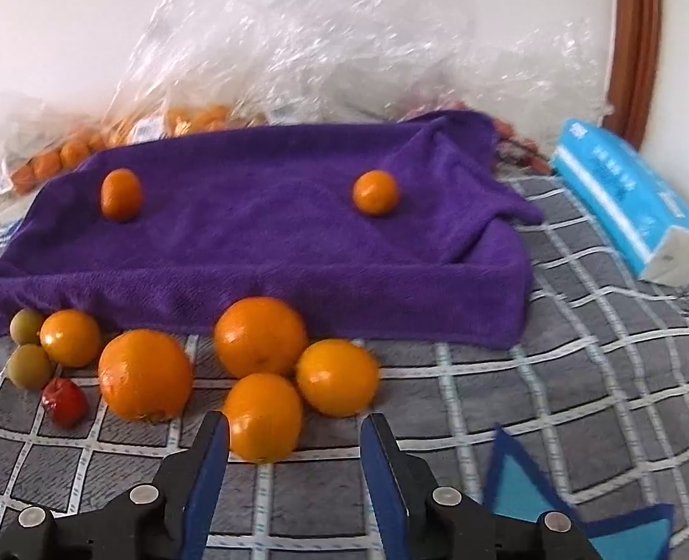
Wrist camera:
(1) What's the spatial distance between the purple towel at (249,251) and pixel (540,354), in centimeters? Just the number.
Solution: 17.9
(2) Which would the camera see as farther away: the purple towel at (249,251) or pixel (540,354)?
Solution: purple towel at (249,251)
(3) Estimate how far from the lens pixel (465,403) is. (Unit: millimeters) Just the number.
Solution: 162
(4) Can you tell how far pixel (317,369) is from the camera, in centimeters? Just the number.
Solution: 14.7
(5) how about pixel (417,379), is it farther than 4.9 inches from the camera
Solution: Yes.
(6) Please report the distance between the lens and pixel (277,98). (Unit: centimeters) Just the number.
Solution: 34.5
